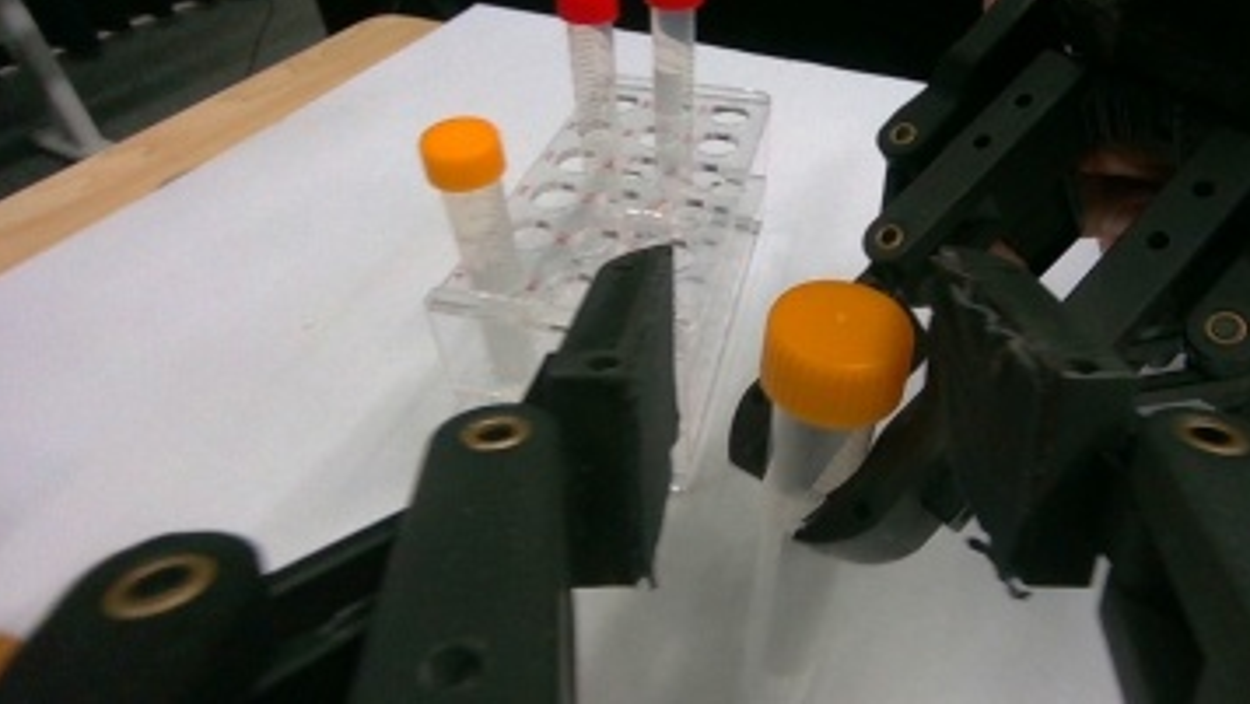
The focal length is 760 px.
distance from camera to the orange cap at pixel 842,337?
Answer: 10.6 centimeters
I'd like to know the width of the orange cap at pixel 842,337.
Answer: 2.0 centimeters
